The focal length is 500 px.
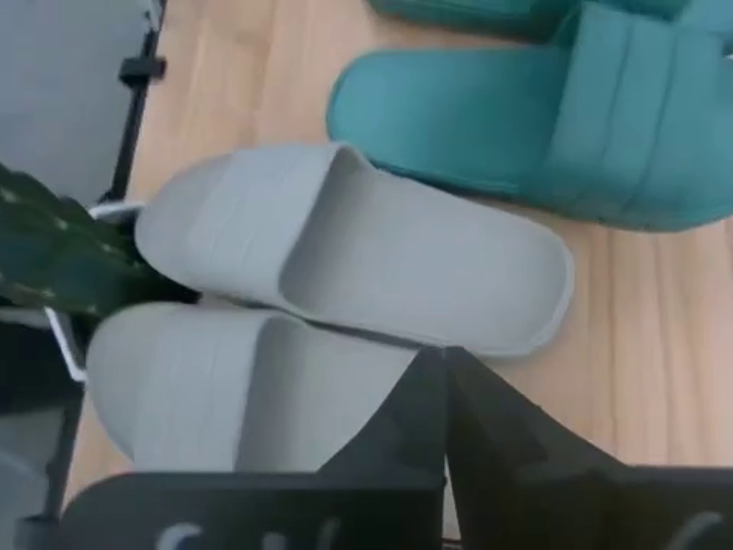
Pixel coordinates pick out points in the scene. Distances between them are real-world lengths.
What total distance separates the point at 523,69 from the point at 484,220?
0.096 meters

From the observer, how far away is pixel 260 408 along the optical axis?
24.7cm

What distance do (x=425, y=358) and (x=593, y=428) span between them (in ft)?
1.116

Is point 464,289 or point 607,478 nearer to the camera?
point 607,478

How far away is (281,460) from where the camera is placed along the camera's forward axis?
0.851 ft

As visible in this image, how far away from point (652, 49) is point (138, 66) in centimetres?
57.1

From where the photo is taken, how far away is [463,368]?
0.093m

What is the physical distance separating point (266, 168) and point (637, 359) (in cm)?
31.6

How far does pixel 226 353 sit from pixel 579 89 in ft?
0.689

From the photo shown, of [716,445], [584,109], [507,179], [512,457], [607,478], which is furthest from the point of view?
[716,445]

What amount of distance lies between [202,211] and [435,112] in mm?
143

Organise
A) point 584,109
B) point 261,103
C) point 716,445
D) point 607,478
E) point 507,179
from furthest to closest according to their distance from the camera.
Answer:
point 261,103 → point 716,445 → point 507,179 → point 584,109 → point 607,478

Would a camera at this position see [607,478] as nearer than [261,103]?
Yes

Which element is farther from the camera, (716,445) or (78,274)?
(716,445)

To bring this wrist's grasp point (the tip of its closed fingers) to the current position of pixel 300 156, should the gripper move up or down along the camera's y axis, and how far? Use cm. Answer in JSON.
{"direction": "up", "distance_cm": 8.2}

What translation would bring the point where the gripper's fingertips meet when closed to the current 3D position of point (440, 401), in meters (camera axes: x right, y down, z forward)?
(-0.006, 0.001, -0.030)

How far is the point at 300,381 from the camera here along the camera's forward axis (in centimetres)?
27.0

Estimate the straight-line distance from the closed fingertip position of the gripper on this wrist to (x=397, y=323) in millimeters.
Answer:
146

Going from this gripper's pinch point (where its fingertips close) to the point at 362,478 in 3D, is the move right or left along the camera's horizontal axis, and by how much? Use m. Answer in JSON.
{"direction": "left", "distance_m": 0.018}

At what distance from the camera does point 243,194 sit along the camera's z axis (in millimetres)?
267

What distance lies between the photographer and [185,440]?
242 mm

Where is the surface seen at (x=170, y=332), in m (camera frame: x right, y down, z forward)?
(-0.103, 0.030, 0.269)

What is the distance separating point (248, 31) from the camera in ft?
1.911

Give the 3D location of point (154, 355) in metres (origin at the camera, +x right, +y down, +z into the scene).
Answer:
(-0.111, 0.042, 0.270)

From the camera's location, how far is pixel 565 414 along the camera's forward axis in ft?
1.255

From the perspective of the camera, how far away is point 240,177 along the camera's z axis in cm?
27.5

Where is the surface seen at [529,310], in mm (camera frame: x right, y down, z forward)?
(80, 18, 239)
